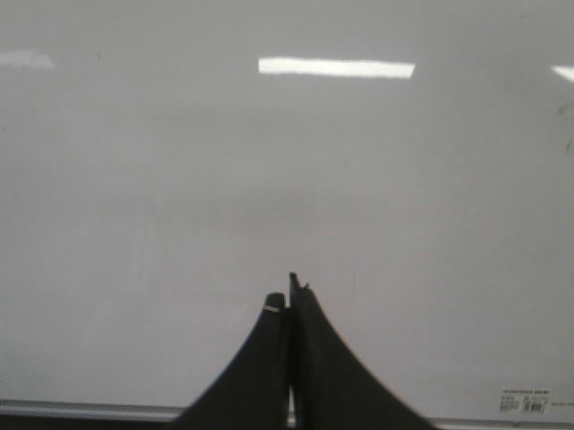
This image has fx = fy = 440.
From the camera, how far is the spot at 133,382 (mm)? It's roughly 444 millimetres from the lens.
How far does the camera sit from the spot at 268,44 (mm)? It's roughly 356 millimetres from the lens.
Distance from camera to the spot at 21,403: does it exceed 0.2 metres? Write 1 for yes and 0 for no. 1
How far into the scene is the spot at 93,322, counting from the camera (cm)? Its depth is about 42.6 centimetres.
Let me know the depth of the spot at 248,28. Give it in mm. I'd estimate 353 millimetres.
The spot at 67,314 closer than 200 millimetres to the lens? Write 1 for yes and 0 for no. 0
